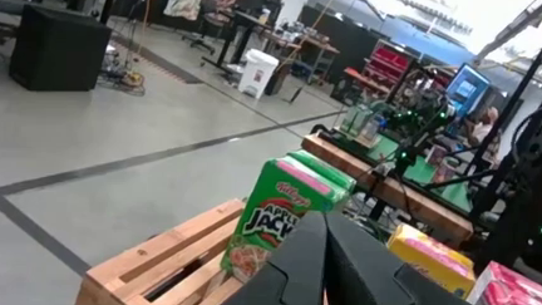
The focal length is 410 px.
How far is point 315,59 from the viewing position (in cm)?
558.1

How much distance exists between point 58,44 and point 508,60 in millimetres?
4552

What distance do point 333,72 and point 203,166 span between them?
121.02 inches

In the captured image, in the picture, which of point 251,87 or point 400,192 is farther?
point 251,87

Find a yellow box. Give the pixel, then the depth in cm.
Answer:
(432, 256), 32.5 cm

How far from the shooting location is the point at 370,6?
511.9cm

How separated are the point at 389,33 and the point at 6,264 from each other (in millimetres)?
4789

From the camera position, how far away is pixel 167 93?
4.226 metres

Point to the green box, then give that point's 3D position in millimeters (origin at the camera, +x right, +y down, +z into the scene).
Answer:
(281, 219), at (10, 60, 369)

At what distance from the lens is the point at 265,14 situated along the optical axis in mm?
5432

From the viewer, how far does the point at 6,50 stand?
342.9 cm

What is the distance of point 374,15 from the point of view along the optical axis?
5172mm

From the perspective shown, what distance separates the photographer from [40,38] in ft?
9.385

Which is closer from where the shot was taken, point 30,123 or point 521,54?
point 30,123

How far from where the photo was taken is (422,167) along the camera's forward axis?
1806mm

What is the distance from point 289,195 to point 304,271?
0.968ft

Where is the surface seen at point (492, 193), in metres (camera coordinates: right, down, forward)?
(0.884, 0.165, 1.570)

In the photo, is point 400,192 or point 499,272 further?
point 400,192

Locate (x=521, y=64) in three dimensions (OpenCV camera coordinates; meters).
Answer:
(2.861, -1.003, 4.496)
